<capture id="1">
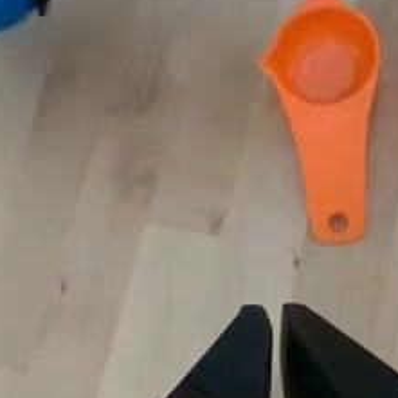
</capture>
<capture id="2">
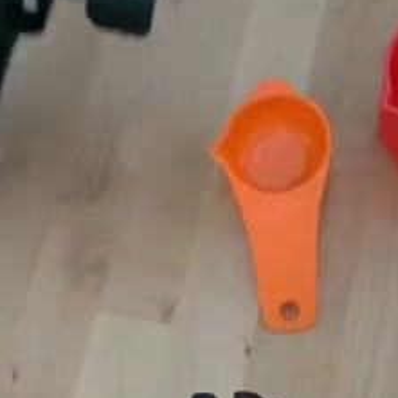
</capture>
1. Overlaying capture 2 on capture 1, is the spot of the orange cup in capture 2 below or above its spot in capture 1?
below
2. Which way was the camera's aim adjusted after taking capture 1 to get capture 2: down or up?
up
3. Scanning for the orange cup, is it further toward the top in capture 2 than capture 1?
no
